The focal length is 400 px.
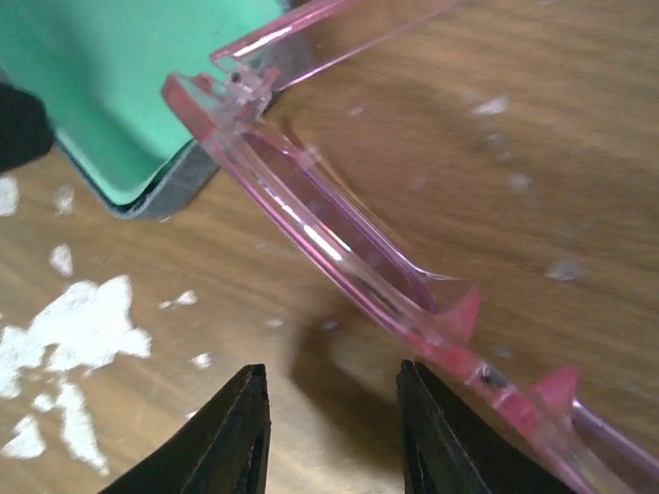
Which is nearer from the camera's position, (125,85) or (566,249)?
(566,249)

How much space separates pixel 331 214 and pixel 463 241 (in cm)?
3.2

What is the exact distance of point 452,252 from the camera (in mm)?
94

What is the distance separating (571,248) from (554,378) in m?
0.03

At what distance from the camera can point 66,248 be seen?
0.415 feet

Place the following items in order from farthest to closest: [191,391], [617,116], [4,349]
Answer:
[4,349]
[191,391]
[617,116]

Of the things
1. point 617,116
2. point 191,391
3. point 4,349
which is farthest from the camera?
point 4,349

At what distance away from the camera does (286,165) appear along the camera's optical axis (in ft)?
0.33

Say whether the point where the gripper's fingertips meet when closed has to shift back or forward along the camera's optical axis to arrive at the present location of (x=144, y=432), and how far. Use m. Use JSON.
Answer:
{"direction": "forward", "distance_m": 0.023}

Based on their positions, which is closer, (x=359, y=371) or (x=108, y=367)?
(x=359, y=371)

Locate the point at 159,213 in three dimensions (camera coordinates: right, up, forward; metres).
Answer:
(-0.048, 0.010, 0.111)

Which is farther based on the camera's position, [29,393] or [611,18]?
[29,393]

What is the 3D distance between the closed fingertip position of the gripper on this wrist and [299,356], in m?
0.01

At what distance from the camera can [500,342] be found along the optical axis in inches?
3.59

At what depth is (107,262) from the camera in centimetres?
12.2

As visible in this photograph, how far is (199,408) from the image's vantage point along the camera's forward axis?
11.3cm

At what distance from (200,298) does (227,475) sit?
0.05m

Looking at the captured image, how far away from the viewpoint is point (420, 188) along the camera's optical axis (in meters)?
0.10

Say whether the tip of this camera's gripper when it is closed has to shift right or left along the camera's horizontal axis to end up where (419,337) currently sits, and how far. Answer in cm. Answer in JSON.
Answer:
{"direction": "right", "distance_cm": 2.0}

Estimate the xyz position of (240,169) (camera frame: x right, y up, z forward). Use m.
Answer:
(-0.023, 0.020, 0.101)

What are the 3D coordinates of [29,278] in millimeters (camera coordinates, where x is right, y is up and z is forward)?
(-99, -10, 131)

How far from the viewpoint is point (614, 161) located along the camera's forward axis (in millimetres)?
85

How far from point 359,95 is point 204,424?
0.08 meters

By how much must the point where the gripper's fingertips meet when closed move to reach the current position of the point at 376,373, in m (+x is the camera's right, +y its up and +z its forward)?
(0.011, 0.002, 0.004)

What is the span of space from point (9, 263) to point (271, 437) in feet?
0.35

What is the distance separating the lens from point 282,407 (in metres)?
0.11

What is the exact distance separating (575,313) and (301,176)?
0.07 meters
